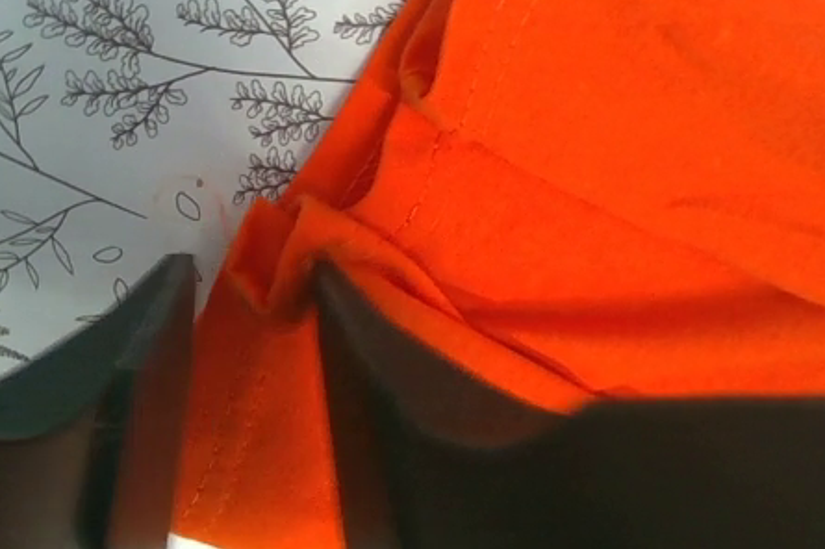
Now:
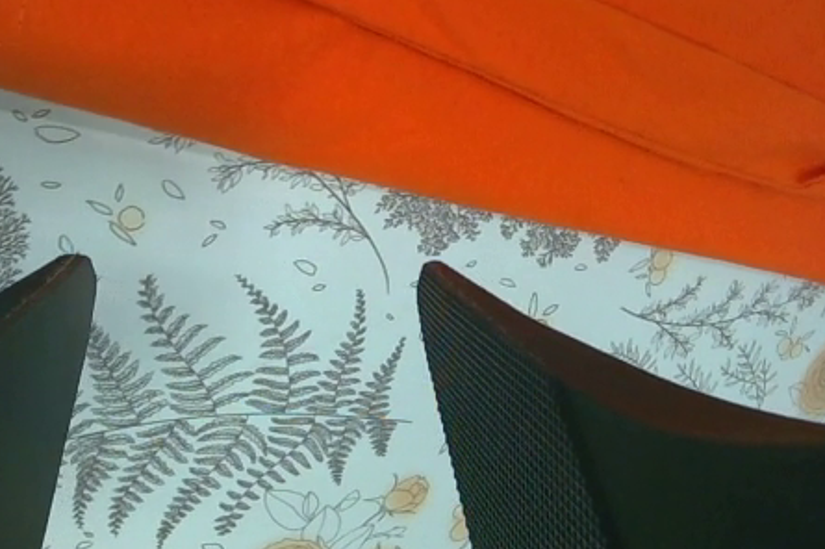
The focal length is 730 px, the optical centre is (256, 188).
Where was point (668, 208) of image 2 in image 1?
out of view
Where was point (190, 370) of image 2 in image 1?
out of view
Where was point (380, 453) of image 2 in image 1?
out of view
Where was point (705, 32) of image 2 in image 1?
out of view
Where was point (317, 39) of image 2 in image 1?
hidden
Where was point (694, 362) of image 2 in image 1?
out of view
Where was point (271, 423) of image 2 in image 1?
out of view
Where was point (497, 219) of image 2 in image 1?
out of view
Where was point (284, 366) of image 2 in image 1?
out of view
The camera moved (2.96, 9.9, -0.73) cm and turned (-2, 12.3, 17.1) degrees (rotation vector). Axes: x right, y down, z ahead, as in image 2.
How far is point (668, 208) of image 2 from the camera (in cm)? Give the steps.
In image 1: out of view, so can't triangulate
Depth ≈ 26.5 cm
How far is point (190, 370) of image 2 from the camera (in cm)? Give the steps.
In image 1: out of view, so can't triangulate
Depth ≈ 22.7 cm
